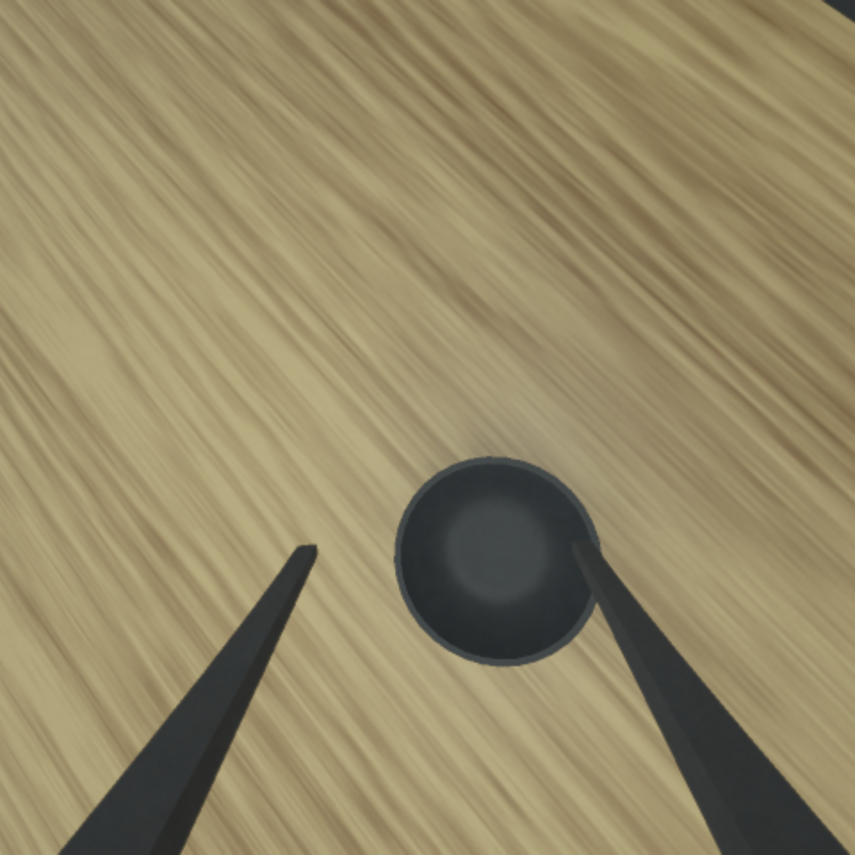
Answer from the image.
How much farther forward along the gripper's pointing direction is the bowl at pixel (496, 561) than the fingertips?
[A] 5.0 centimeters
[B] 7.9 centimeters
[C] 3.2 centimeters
A
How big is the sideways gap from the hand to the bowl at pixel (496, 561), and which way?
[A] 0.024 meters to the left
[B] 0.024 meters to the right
B
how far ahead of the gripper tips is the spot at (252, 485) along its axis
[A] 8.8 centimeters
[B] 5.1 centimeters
A
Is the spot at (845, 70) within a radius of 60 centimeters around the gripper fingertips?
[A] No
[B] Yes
B
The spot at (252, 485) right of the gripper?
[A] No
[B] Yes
A
